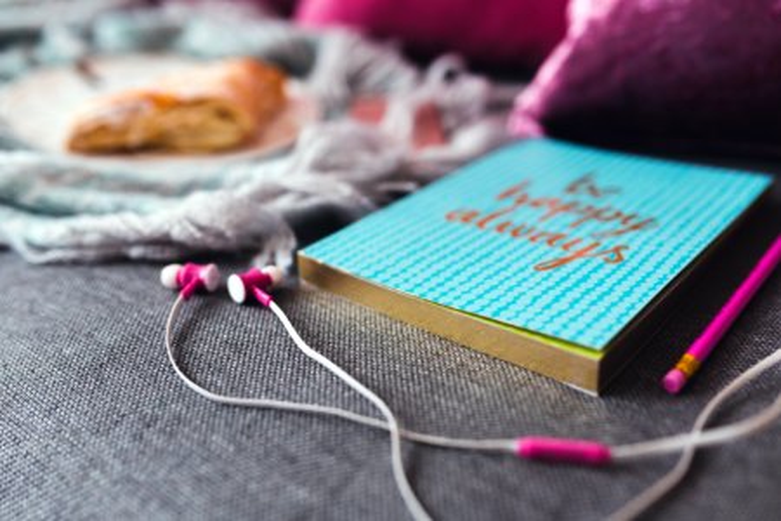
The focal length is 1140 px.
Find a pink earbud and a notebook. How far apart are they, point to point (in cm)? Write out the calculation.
Pink earbud: pixel (190, 278), depth ≈ 48.3 cm
Notebook: pixel (542, 254), depth ≈ 47.1 cm
Gap in the image plane ≈ 14.8 cm
Depth gap = 48.3 - 47.1 = 1.2 cm
Straight-line distance = sqrt(gap in the image plane^2 + depth gap^2) = sqrt(14.8^2 + 1.2^2) = 14.8 cm
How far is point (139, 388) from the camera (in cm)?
43.1
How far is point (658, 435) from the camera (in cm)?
39.4
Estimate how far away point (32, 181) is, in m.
0.552
